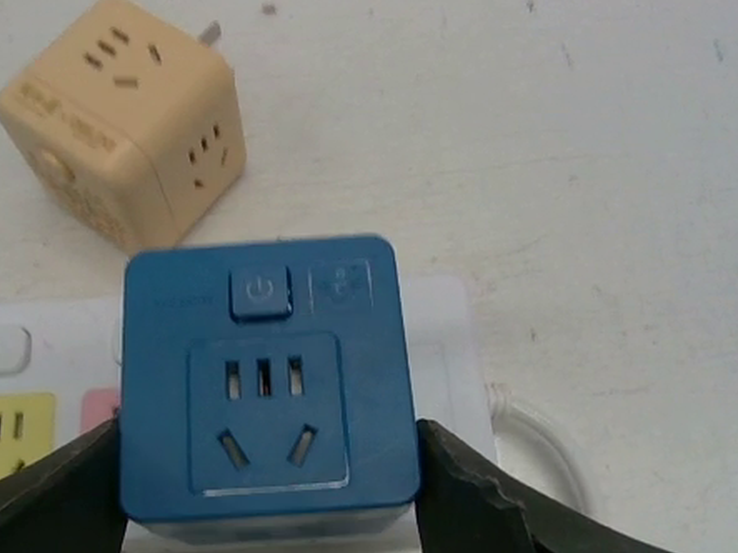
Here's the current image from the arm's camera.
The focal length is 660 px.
Input: Compared with the blue cube plug at pixel <270, 423>, does the tan cube plug at pixel <122, 119> have more room between it and the photo's top edge?
a: yes
b: no
Output: b
Input: Is the tan cube plug at pixel <122, 119>'s pixel column index in the image higher than the blue cube plug at pixel <270, 423>'s?
a: yes
b: no
Output: b
Input: Suppose an object were set at the exact midpoint of the blue cube plug at pixel <270, 423> and the tan cube plug at pixel <122, 119>. Would it show up left of the blue cube plug at pixel <270, 423> in the image?
a: yes
b: no
Output: a
Input: Stretching a string straight from the camera to each, which of the blue cube plug at pixel <270, 423> or the tan cube plug at pixel <122, 119> needs less string?
a: the tan cube plug
b: the blue cube plug
Output: b
Input: In a y-up frame laid over the photo, is the y component of the offset vector from the tan cube plug at pixel <122, 119> toward the blue cube plug at pixel <270, 423> negative or positive?
a: negative
b: positive
Output: a
